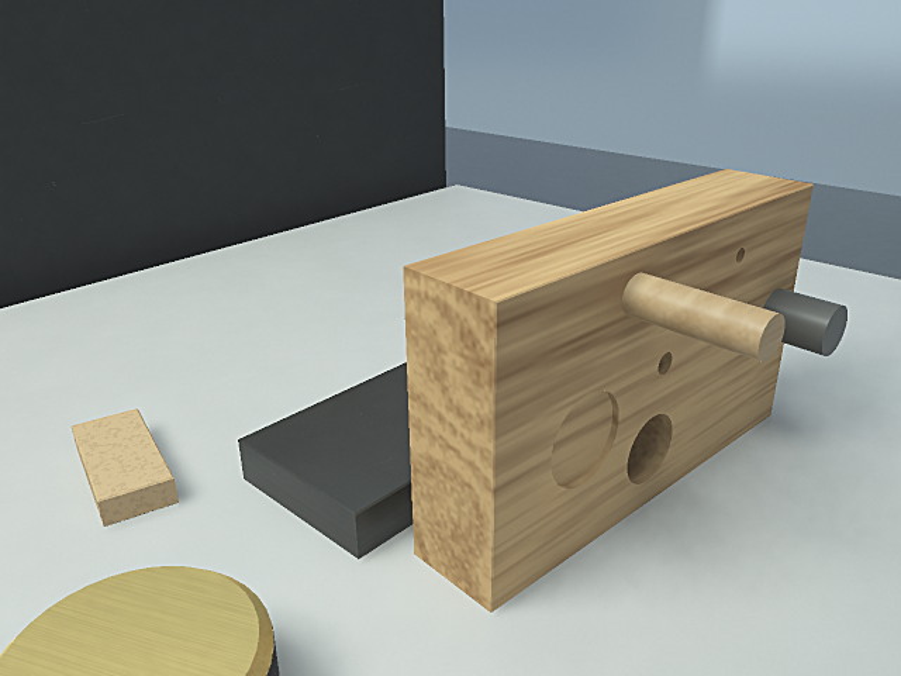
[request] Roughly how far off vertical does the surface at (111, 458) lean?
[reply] 90°
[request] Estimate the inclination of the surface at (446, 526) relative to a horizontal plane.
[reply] 90°
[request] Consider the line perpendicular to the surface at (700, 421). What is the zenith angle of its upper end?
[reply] 90°
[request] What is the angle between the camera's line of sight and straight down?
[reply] 65°
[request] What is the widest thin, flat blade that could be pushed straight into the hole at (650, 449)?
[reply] 3.4 cm
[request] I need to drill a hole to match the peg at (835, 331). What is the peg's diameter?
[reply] 2.5 cm
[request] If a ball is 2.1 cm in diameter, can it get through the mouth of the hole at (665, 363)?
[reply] no
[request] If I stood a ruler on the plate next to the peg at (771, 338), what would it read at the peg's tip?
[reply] 5.5 cm
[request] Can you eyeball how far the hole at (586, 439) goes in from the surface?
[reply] 0.3 cm
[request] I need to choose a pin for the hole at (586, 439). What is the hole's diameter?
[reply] 4.2 cm
